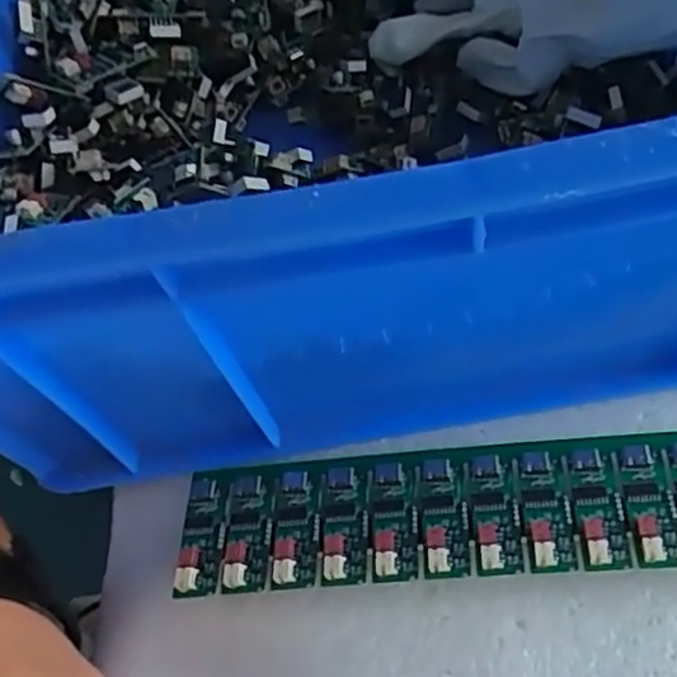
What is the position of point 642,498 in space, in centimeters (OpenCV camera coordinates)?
(9.4, 5.0, 22.5)

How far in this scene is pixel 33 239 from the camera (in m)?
0.17

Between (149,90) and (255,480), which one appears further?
(149,90)

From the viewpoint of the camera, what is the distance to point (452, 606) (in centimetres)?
22.9

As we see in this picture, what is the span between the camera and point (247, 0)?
13.83 inches

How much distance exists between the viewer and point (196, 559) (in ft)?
0.80

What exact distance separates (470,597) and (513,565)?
0.064ft

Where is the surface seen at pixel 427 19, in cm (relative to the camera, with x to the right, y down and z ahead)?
(3.9, -13.7, 33.2)

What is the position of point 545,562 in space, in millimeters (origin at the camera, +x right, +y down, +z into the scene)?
(61, 66, 217)

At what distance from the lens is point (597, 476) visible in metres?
0.23

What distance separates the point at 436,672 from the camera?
8.65 inches

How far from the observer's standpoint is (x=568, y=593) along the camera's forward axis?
0.739 feet

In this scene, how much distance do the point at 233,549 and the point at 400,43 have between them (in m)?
0.22

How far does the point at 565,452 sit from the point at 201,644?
0.13 metres

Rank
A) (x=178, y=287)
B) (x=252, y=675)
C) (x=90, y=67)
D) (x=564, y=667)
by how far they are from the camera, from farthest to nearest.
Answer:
(x=90, y=67)
(x=252, y=675)
(x=564, y=667)
(x=178, y=287)

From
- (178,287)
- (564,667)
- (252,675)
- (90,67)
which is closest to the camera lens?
(178,287)

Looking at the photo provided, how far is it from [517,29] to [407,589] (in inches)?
8.95

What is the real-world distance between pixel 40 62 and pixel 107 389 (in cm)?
15.1

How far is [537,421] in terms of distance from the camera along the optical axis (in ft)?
0.84

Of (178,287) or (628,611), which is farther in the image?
(628,611)

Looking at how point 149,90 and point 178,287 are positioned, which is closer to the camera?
point 178,287

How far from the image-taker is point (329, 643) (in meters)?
0.23

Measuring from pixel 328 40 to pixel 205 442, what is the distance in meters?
0.20
